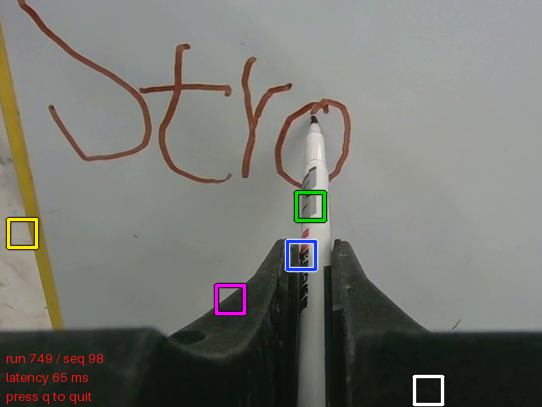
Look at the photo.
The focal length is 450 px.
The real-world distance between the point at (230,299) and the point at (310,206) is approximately 6.2 cm.
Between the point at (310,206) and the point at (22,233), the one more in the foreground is the point at (310,206).
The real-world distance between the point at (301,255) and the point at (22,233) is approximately 27.9 cm.
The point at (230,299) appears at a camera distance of 9.7 cm.
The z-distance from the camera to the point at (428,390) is 3.0 cm.
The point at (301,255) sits 13.7 cm from the camera.
